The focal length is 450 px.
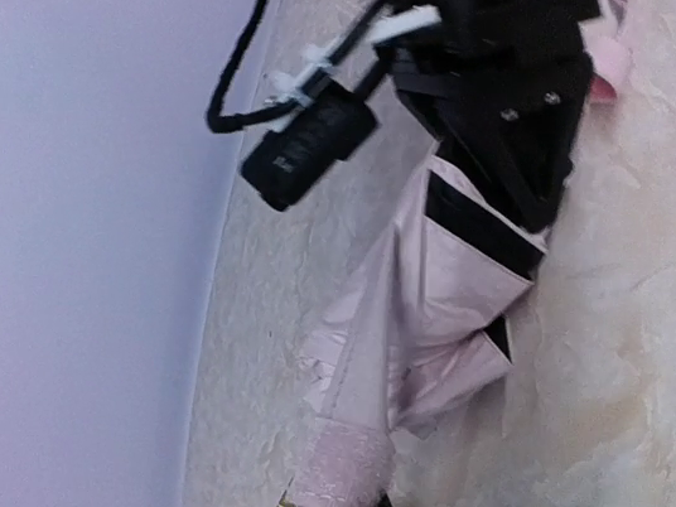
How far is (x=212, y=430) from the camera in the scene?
0.48 m

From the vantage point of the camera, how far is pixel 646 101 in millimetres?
184

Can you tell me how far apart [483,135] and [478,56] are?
1.19 inches

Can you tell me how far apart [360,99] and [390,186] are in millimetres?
174

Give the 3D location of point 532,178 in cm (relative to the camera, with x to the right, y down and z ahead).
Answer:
(8.4, -3.3, 17.9)

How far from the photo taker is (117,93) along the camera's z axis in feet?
1.78

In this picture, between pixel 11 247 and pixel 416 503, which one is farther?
pixel 11 247

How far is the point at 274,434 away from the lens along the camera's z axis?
0.38 meters

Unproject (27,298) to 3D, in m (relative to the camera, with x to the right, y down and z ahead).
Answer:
(-0.390, 0.056, 0.464)

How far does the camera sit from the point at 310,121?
0.16 metres

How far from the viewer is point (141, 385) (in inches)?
21.56

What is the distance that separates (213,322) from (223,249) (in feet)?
0.31

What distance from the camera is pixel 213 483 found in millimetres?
455

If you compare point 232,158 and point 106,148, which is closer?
point 106,148

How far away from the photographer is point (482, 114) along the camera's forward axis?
0.15 meters

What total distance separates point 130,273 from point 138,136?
0.19 meters

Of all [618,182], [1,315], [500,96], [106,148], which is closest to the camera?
[500,96]
